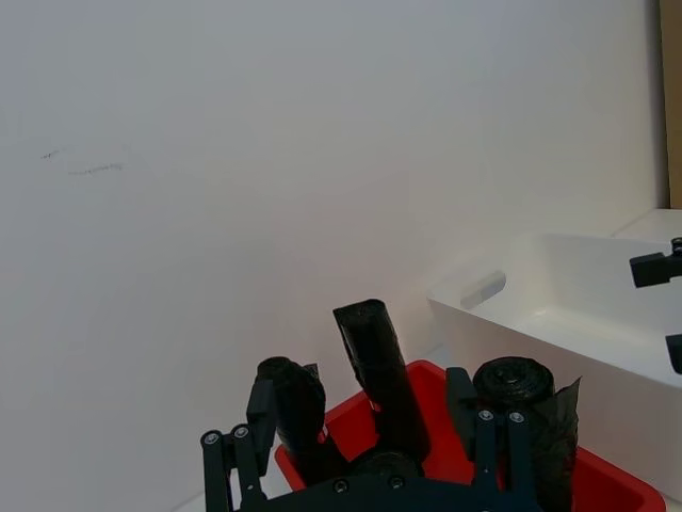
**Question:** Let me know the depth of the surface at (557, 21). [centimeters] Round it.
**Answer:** 61 cm

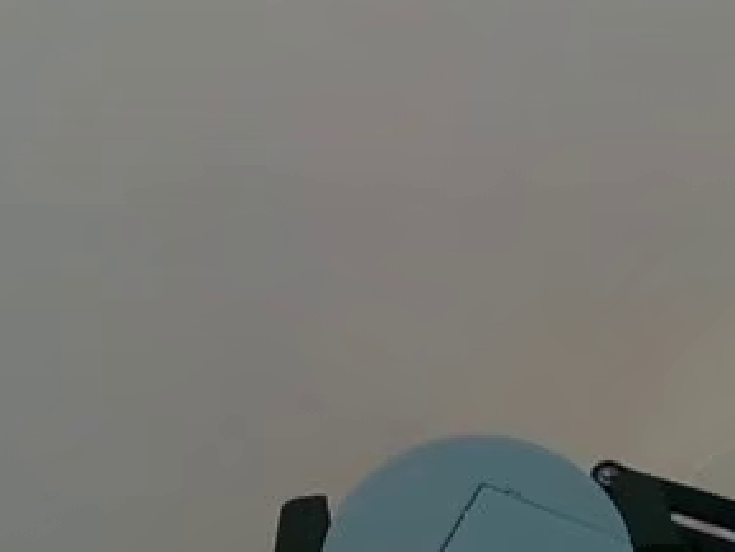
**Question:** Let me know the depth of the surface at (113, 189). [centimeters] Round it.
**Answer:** 38 cm

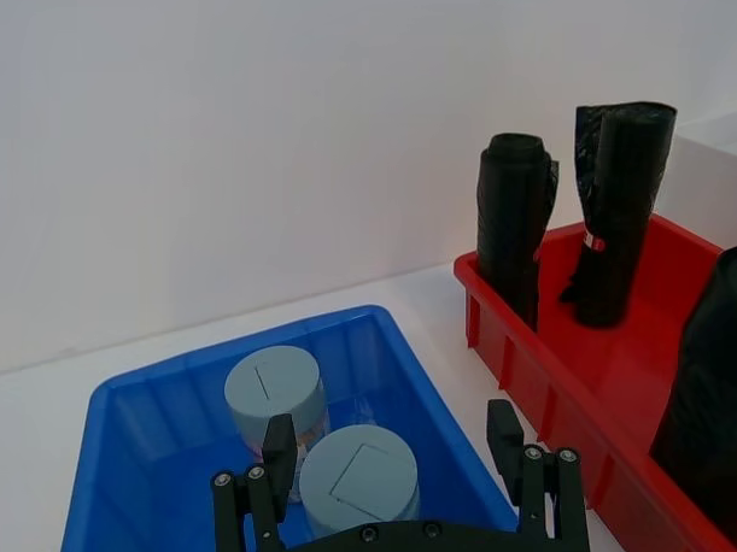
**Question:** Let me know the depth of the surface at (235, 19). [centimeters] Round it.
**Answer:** 31 cm

